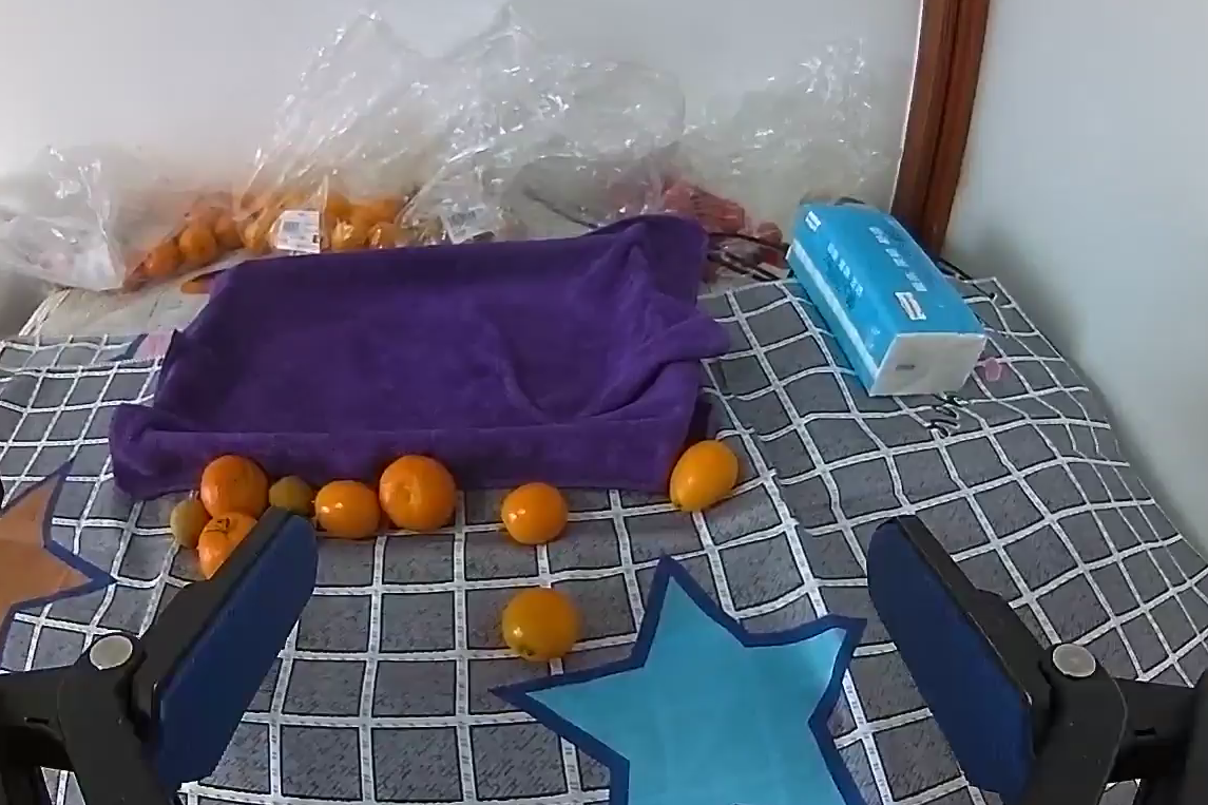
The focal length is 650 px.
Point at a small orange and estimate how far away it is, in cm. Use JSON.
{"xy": [536, 514], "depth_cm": 31.1}
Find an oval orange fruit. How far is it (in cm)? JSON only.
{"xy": [419, 490], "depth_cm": 31.2}
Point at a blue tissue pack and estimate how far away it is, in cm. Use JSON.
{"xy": [899, 319], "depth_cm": 37.0}
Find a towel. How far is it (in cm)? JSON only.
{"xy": [513, 361], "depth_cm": 42.3}
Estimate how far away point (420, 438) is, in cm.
33.1
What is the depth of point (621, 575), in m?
0.304
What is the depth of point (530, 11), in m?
0.552
